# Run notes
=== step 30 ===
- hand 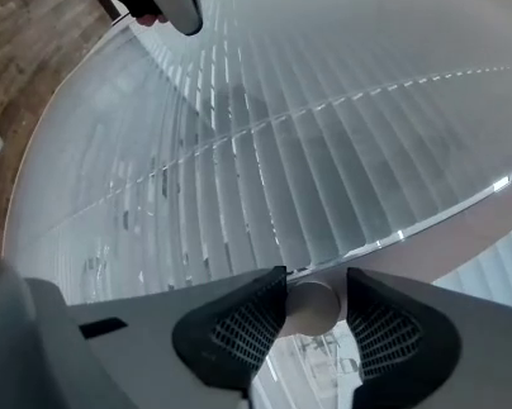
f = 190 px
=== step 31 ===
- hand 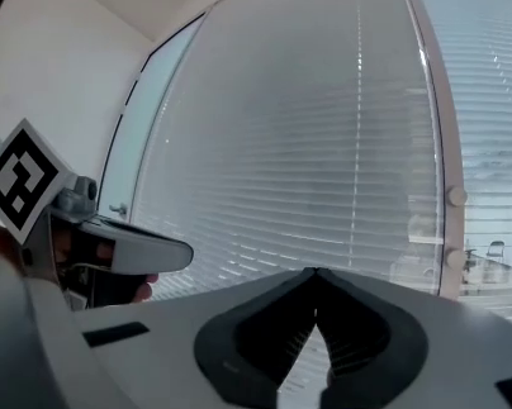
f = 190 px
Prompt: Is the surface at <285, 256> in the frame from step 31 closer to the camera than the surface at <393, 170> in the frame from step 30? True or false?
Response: False.

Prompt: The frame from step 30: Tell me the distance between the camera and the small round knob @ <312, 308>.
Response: 10.6 centimetres.

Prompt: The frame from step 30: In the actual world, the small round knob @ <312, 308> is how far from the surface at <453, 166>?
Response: 15.8 centimetres.

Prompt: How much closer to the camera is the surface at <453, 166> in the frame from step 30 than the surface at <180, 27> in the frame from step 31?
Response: 97.1 centimetres.

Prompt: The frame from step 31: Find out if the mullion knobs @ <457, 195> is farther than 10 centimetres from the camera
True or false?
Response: True.

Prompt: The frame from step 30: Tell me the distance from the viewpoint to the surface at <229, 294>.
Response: 8.0 centimetres.

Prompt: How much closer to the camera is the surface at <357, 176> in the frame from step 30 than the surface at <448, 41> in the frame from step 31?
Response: 4.0 centimetres.

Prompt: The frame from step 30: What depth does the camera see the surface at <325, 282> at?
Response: 10.4 centimetres.

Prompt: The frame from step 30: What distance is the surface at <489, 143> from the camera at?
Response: 8.7 centimetres.

